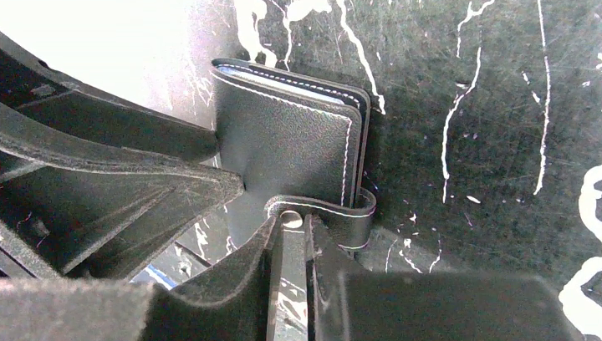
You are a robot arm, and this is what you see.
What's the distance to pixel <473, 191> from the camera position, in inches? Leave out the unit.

4.8

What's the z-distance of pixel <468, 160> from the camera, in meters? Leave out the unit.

0.118

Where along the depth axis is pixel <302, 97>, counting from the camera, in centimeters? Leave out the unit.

13.4

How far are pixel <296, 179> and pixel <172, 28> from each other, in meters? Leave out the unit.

0.099

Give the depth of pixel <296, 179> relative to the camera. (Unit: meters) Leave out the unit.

0.152

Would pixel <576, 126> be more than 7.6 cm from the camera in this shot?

yes

